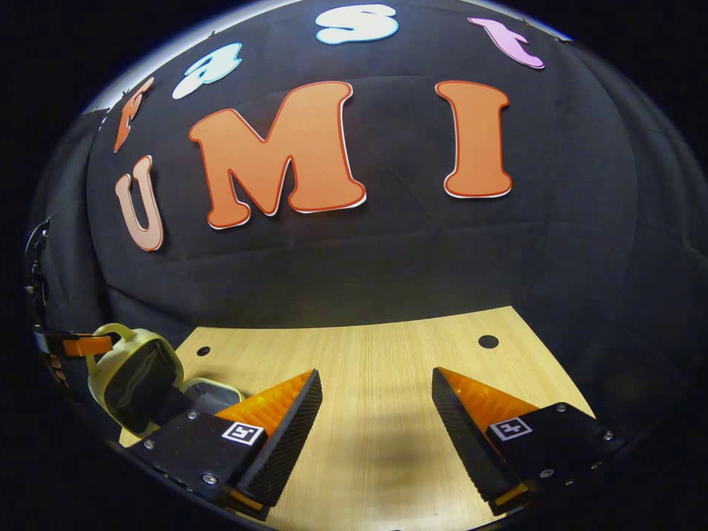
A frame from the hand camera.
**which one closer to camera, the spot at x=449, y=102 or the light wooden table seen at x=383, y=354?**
The spot at x=449, y=102 is in front.

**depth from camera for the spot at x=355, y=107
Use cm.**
Its depth is about 35.9 cm.

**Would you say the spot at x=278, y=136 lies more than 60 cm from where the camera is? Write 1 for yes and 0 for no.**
0

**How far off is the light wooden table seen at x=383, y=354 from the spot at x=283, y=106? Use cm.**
They're about 68.1 cm apart.

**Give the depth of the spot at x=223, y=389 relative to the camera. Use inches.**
Its depth is about 15.9 in.

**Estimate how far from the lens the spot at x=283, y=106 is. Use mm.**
352 mm or so.

